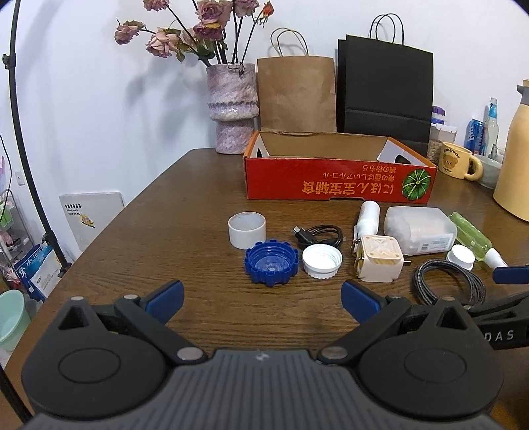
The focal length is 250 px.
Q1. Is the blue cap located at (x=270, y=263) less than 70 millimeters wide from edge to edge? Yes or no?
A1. yes

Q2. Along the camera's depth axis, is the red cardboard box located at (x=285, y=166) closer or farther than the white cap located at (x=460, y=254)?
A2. farther

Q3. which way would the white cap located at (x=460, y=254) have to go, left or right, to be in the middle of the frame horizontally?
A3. left

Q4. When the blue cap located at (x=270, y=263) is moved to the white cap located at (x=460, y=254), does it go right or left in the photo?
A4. right

